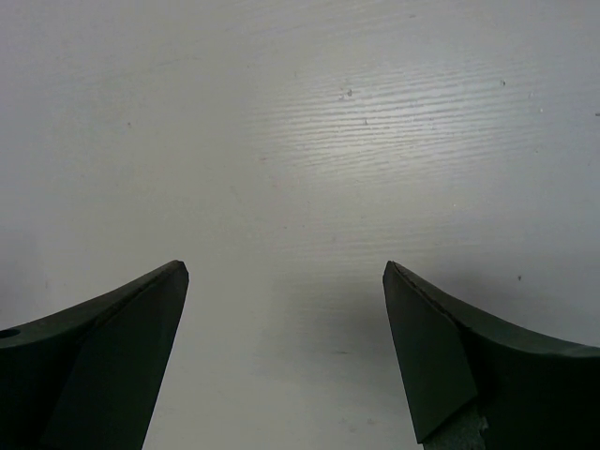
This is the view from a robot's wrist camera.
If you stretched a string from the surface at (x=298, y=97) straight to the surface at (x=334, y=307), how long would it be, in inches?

5.8 inches

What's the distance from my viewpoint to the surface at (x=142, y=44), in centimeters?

It's about 29.0 centimeters away.

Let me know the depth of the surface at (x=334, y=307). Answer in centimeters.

Close to 25.6 centimeters.

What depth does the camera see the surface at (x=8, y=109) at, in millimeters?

About 351 millimeters from the camera.

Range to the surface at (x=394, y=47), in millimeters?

226 millimeters, roughly.

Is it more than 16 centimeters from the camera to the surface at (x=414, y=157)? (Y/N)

Y.

